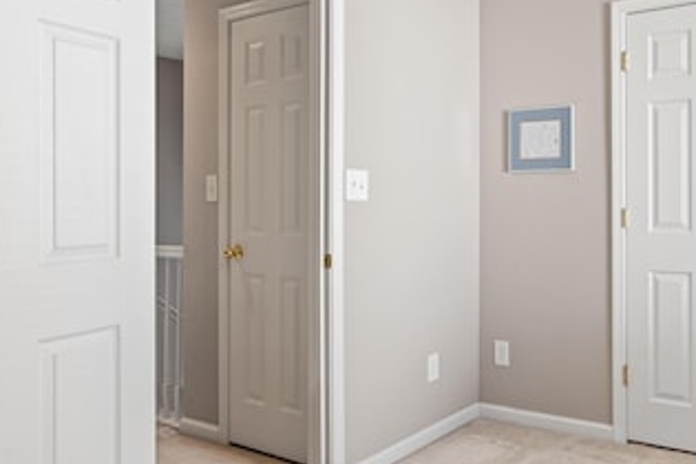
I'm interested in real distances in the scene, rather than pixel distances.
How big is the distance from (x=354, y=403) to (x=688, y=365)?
1.52 meters

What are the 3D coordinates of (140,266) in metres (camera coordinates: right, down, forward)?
(-0.56, 0.09, 2.03)

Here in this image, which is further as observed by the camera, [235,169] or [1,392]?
[235,169]

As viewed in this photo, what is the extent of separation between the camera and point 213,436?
3.54 m

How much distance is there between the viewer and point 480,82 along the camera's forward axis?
3520mm

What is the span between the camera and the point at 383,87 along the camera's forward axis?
2.95 metres

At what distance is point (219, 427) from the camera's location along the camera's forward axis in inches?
138

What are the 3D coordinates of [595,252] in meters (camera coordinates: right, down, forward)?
(1.23, 0.11, 3.11)

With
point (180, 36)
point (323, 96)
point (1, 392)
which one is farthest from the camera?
point (180, 36)

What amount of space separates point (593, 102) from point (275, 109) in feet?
5.05

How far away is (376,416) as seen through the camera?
2956mm

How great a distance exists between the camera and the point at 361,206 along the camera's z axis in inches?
113

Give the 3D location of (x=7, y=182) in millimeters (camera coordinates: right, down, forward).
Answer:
(-771, -120, 1736)

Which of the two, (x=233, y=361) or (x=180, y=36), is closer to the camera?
(x=233, y=361)

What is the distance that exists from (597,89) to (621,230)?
71 cm

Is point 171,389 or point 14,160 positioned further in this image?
point 171,389

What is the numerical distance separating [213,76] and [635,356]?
2.54 metres

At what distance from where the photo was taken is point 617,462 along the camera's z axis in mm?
2808

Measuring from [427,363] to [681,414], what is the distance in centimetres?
122

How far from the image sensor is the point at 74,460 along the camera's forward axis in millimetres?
1883

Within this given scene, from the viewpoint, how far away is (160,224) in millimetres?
6735

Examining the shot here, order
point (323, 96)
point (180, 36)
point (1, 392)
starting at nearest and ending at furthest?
point (1, 392)
point (323, 96)
point (180, 36)

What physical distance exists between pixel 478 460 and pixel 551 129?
165 cm
